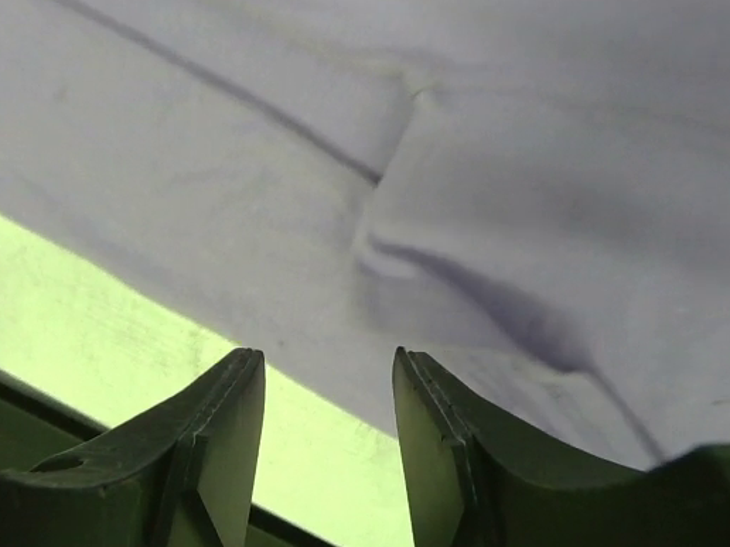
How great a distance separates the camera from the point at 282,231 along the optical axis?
0.234 m

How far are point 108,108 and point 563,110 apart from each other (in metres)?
0.181

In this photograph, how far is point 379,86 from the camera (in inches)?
7.74

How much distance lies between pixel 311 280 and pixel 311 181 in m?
0.046

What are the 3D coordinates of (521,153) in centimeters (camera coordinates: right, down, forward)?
(5.3, -4.1, 19.5)

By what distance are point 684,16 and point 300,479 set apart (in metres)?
0.272

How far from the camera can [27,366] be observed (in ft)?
1.103

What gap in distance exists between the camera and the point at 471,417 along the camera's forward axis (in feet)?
0.303

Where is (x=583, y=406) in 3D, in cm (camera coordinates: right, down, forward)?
(9.1, 5.6, 23.8)

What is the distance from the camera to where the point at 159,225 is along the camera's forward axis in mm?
249

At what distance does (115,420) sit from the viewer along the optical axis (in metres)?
0.335

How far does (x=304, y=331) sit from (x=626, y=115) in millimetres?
154

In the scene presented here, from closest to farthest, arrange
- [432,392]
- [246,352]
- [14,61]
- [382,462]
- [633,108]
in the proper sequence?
[432,392]
[246,352]
[633,108]
[14,61]
[382,462]

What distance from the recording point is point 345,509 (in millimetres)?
312

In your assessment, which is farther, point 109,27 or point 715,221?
point 109,27

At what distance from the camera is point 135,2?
20.6 centimetres

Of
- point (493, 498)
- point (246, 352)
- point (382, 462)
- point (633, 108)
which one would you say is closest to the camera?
point (493, 498)

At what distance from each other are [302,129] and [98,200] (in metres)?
0.112

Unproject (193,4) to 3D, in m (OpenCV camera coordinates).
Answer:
(-0.063, -0.099, 0.201)

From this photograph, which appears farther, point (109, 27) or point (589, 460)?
point (109, 27)

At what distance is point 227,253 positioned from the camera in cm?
24.6

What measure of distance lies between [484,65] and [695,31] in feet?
0.195

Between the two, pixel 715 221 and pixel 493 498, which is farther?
pixel 715 221
